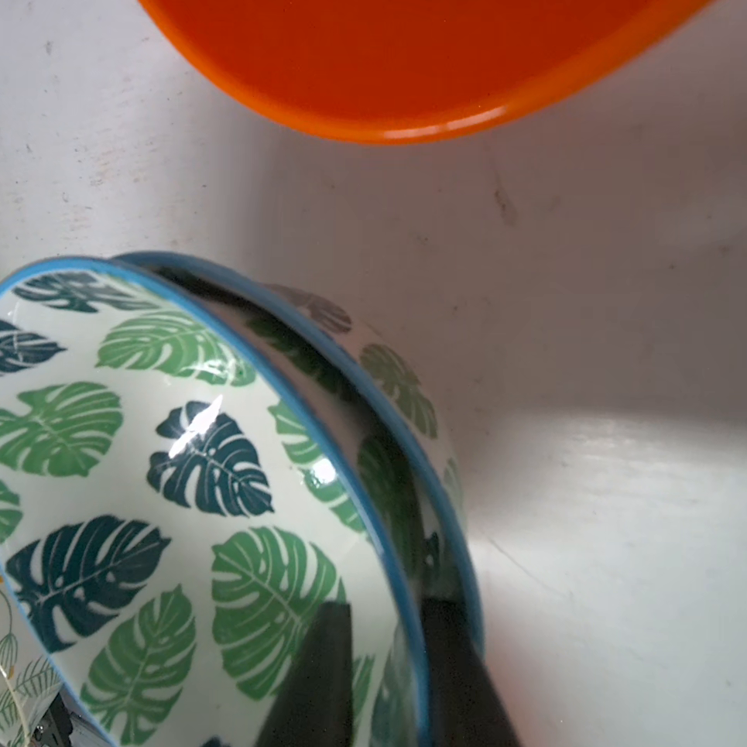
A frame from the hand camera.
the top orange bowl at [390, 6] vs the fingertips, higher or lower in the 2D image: Higher
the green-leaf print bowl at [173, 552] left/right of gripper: Left
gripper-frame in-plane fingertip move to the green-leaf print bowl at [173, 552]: 6.0 cm left and 2.9 cm down
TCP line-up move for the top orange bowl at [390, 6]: 0.0 cm right and 9.4 cm up
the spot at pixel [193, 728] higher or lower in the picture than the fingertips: Lower
